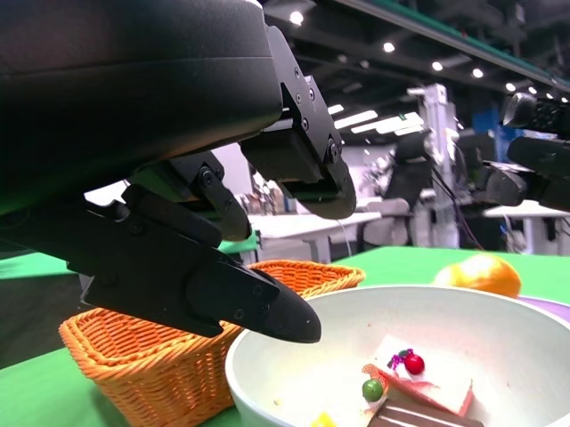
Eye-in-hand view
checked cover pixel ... can't see any checked cover
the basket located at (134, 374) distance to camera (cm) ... 23.2
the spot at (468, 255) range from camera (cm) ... 73.9
